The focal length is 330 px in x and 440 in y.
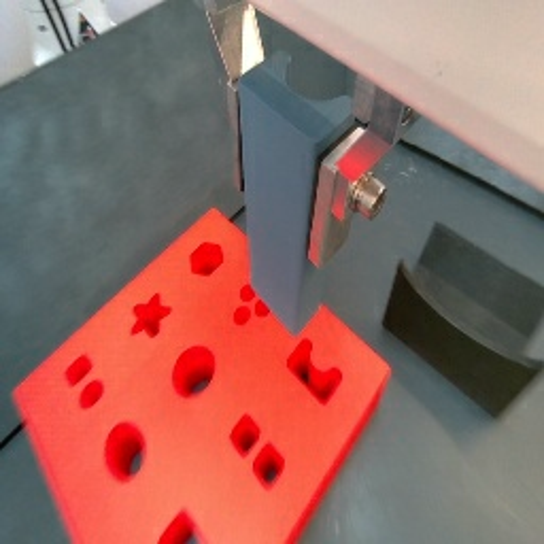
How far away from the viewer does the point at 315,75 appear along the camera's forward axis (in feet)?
1.65

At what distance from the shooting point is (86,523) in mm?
231

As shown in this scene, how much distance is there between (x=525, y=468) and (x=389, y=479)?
112 millimetres

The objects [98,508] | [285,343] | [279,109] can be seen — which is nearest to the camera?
[279,109]

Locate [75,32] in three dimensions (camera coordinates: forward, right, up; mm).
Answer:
(474, -274, 260)

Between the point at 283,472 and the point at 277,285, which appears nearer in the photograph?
the point at 277,285

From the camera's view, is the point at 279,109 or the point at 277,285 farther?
the point at 277,285

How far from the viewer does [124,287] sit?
332 millimetres

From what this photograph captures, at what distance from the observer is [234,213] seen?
435mm

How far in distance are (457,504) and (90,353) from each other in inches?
12.82

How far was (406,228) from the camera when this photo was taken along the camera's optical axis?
0.41 m

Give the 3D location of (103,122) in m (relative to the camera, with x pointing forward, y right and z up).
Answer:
(0.360, -0.177, 0.124)

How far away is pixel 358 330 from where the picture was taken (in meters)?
0.35

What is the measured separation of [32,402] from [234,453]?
0.582 ft

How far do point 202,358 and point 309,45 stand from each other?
0.39 meters

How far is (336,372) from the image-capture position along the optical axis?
0.28 metres

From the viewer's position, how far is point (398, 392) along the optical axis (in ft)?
1.03

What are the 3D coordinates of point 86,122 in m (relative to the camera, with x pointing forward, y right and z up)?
(0.352, -0.192, 0.122)

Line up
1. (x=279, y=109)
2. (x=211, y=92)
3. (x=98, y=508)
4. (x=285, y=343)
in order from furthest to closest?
(x=211, y=92) → (x=285, y=343) → (x=98, y=508) → (x=279, y=109)

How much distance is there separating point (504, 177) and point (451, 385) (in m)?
0.24

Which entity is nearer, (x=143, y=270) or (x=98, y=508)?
(x=98, y=508)

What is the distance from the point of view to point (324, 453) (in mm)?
243

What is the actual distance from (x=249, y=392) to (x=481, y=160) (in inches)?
15.09
